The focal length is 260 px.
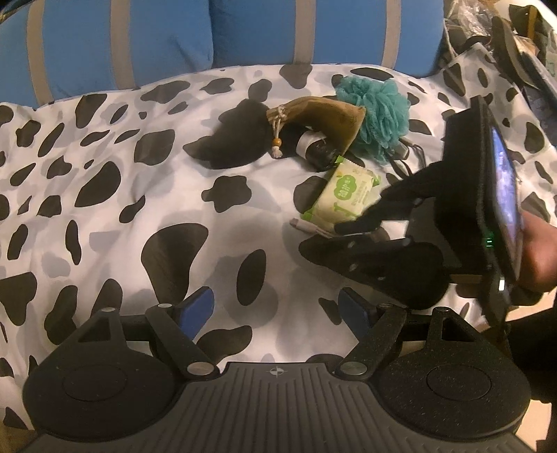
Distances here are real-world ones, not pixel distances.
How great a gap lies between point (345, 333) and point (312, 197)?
0.164m

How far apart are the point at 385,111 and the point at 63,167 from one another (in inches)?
20.85

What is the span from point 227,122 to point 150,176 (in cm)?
12.8

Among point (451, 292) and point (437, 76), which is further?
point (437, 76)

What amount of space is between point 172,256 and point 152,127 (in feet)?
0.796

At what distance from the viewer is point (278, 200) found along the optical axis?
307 millimetres

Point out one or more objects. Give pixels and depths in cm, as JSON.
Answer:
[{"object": "cow-print cover", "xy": [104, 216], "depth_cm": 28.5}, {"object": "wipes pack", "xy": [342, 197], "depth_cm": 29.2}]

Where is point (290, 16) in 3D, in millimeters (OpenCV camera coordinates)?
(28, -450, 398)

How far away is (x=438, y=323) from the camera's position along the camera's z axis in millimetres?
74

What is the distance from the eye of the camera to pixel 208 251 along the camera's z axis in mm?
264

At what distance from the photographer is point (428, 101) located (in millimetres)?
435

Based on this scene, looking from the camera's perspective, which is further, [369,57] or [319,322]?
[369,57]

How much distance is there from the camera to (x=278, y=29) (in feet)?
1.378

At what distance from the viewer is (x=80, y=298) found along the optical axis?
0.721 ft

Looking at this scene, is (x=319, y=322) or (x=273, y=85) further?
(x=273, y=85)

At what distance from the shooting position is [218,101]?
1.291 ft

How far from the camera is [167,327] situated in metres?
0.082

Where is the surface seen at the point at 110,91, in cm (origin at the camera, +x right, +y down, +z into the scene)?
(-36.3, -30.7, 41.5)
